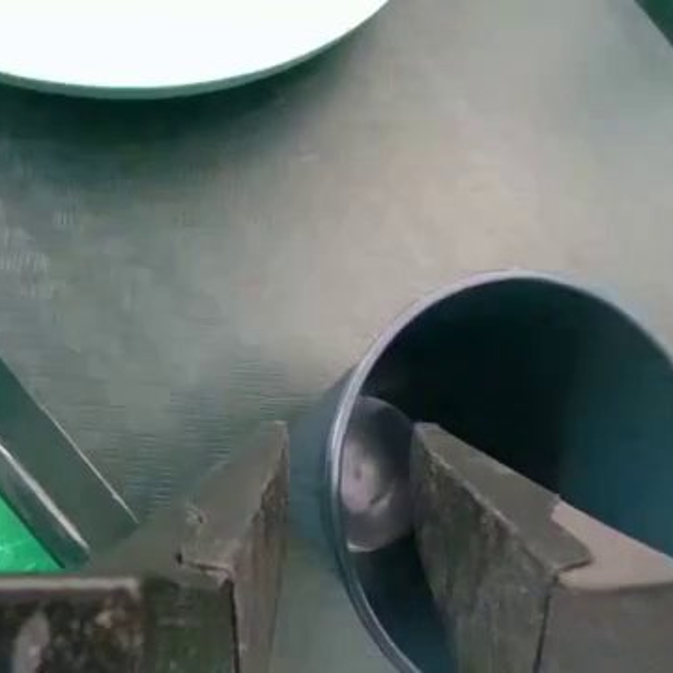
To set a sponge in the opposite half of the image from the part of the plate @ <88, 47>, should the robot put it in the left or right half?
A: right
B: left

A

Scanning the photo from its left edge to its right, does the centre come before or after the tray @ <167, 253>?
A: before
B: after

B

